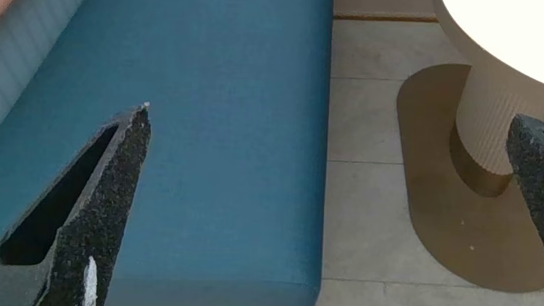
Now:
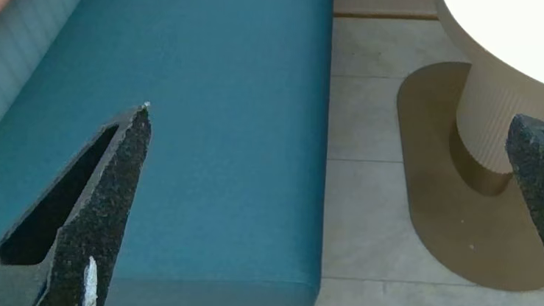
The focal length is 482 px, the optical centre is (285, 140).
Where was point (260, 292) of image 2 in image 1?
[260, 292]
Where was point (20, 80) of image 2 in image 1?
[22, 82]
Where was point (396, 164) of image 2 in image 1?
[396, 166]
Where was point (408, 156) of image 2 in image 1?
[408, 158]
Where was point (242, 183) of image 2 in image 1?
[242, 184]
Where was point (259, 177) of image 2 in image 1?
[259, 178]
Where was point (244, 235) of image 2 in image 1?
[244, 236]
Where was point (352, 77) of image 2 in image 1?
[352, 79]
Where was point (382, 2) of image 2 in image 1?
[381, 4]
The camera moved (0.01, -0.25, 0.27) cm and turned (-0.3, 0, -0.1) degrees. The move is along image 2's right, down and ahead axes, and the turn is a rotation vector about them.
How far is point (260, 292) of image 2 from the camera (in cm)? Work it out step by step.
Same point in image 1: (260, 292)
Lens distortion: small
Corrected for the turn = (260, 292) rotated by (0.3, 0, 0.1) degrees = (260, 289)
Disparity in y = 289 - 292 = -3 px, too small to triangulate
Estimated depth ≈ 54.8 cm
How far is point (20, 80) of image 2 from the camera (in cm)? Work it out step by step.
Same point in image 1: (22, 82)
Lens distortion: small
Corrected for the turn = (22, 82) rotated by (0.3, 0, 0.1) degrees = (22, 79)
Disparity in x = 22 - 20 = 2 px, too small to triangulate
Estimated depth ≈ 76.3 cm
